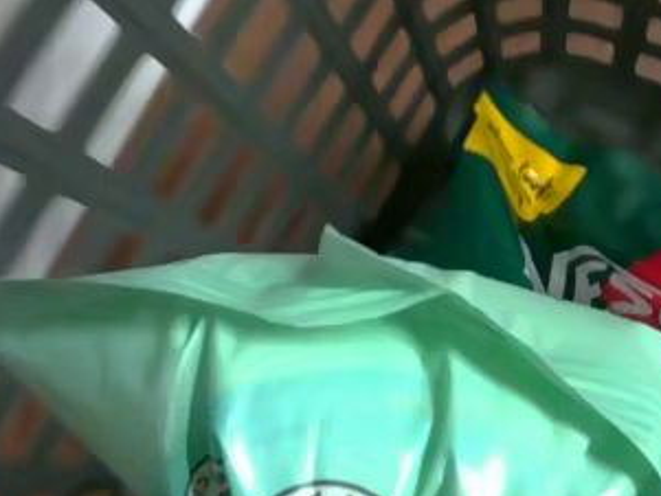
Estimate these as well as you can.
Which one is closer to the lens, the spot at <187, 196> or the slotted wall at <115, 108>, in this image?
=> slotted wall at <115, 108>
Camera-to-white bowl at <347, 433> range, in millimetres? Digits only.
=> Not in this picture.
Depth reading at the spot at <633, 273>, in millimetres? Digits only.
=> 228
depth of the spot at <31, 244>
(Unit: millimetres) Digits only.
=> 158
